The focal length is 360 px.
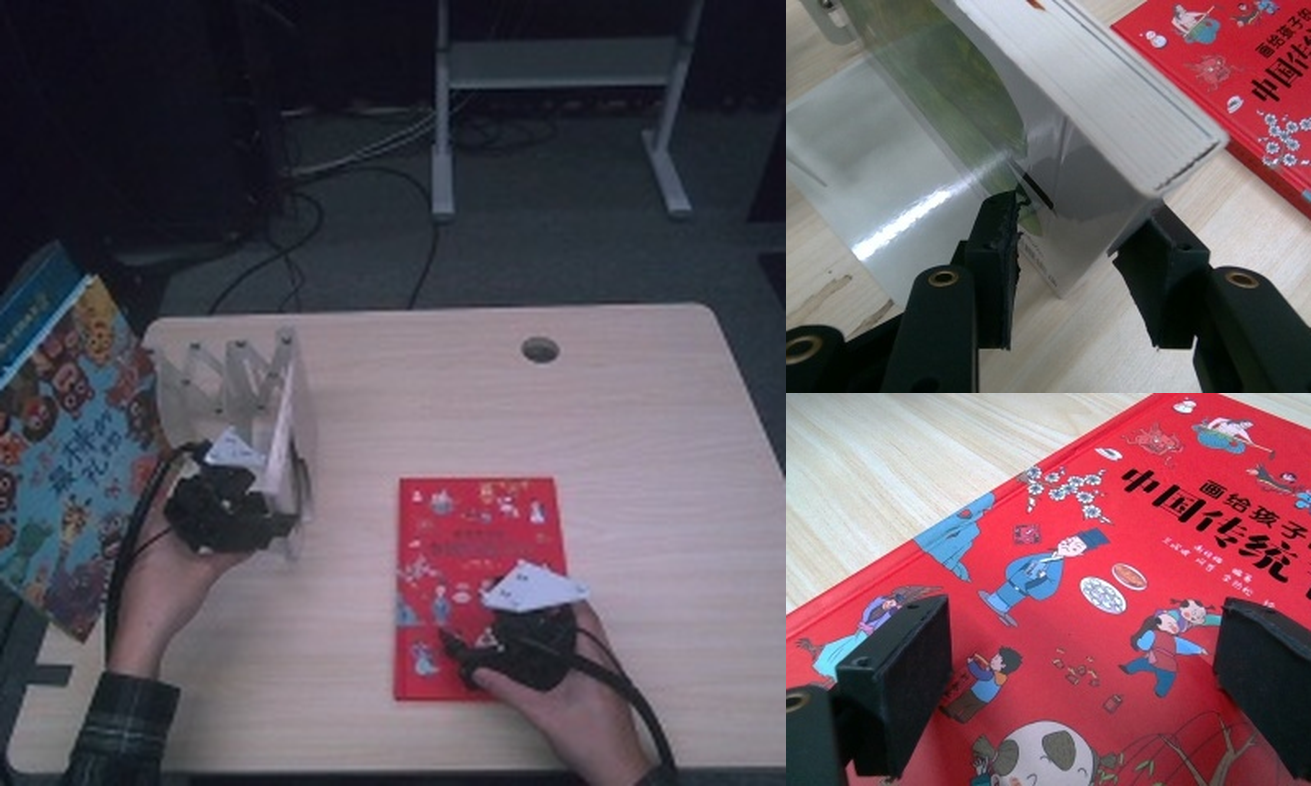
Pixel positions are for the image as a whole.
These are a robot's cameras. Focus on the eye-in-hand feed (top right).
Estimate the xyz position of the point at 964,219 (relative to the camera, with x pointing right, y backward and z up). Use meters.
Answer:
(-0.042, -0.175, -0.012)

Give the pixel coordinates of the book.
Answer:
(1101, 105)

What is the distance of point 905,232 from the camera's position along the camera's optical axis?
171mm

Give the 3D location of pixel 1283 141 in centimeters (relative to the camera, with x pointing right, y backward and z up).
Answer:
(12.4, -19.1, 2.9)

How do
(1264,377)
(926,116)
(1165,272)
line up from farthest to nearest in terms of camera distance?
(926,116) > (1165,272) > (1264,377)

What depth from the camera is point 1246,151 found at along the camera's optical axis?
0.621 feet

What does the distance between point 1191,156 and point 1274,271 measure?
0.137 m

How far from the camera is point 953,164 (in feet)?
0.607

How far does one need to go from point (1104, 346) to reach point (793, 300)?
0.469 feet

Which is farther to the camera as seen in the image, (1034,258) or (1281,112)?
(1281,112)

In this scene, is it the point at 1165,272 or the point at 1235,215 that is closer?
the point at 1165,272

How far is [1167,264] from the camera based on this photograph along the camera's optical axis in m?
0.075

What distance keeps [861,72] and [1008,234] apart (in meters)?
0.178

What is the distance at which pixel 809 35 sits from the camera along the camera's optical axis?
0.213m

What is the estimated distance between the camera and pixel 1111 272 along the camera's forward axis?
0.171m

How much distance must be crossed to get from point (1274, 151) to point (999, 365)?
0.566ft

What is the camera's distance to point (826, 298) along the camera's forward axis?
159mm

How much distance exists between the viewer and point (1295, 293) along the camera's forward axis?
0.171 meters
